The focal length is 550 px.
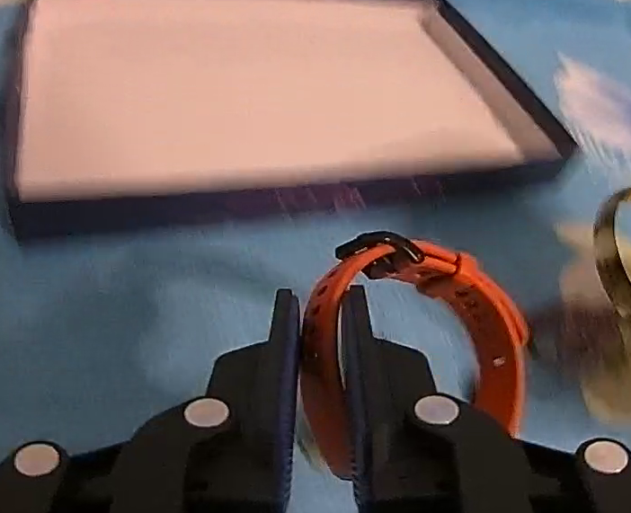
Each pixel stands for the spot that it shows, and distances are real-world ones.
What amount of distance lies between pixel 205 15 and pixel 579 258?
269 millimetres

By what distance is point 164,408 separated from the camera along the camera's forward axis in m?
0.18

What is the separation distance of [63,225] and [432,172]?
16.3 cm

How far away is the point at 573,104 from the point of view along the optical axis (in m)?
0.39

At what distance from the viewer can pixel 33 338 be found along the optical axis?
17.9cm

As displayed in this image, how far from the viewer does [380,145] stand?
292 mm

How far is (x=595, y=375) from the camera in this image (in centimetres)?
22.7

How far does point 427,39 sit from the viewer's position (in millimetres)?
388

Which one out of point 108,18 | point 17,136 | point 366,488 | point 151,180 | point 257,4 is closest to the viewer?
point 366,488

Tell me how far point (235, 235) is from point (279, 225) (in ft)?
0.07

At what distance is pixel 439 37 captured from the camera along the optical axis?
386mm

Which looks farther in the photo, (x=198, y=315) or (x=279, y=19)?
(x=279, y=19)

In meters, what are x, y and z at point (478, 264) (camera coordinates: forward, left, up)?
(0.255, -0.077, -0.005)

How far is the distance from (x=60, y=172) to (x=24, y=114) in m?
0.04

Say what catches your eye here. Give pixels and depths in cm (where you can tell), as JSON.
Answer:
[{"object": "bangle", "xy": [617, 276]}, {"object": "shallow dark-blue tray", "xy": [276, 203], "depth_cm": 23.0}, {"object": "orange watch band", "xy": [478, 320]}]

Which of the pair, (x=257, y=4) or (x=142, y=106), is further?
(x=257, y=4)

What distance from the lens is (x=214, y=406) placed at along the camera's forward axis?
80 millimetres

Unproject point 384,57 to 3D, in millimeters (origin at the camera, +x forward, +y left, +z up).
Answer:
(353, -47, 133)
